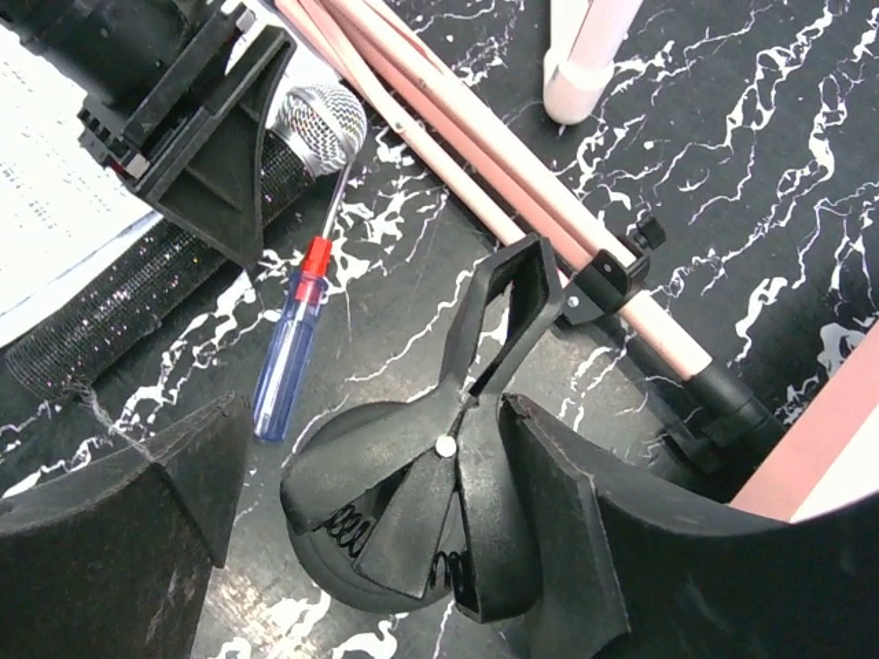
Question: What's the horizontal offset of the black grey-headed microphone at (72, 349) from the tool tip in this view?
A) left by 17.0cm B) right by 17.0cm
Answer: A)

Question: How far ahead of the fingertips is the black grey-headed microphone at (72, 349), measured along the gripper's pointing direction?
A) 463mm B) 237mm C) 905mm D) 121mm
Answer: D)

